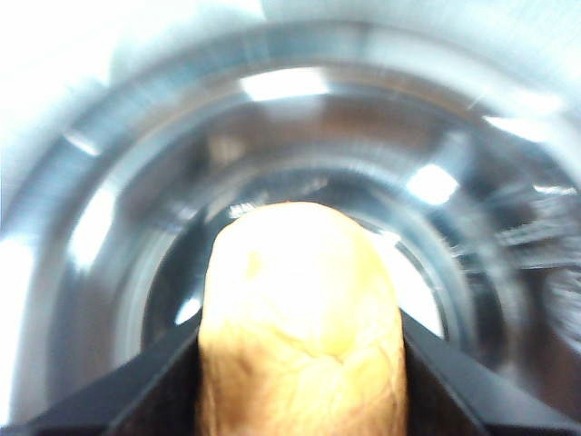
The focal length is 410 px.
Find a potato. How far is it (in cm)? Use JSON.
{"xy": [301, 342], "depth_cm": 7.9}
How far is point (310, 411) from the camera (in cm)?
7.7
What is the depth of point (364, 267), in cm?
9.1
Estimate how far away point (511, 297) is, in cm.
17.8
